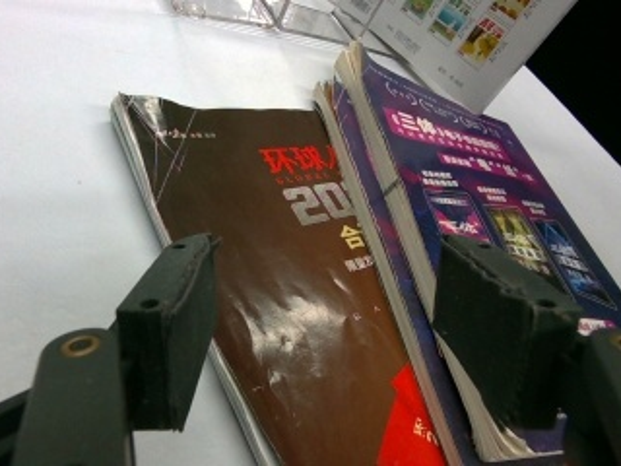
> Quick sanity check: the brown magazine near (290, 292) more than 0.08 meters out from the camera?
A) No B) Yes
B) Yes
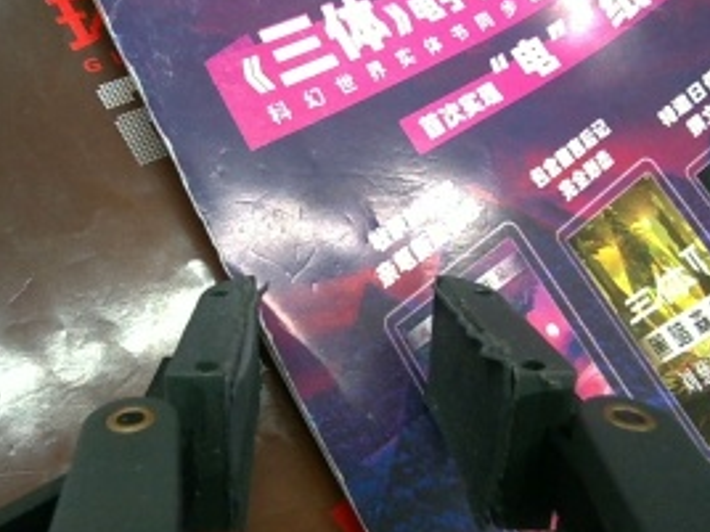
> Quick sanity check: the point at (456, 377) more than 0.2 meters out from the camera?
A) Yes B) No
B) No
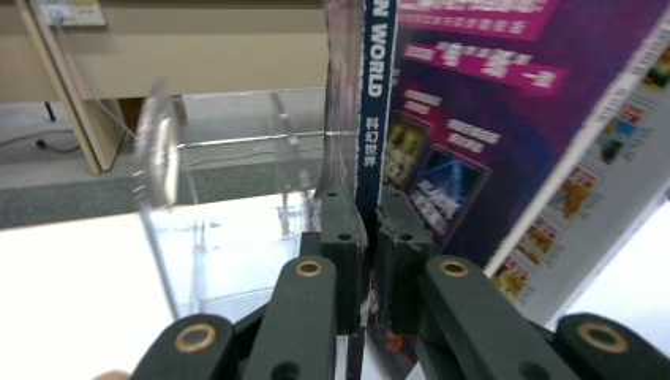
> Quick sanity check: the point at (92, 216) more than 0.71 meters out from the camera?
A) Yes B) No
A) Yes
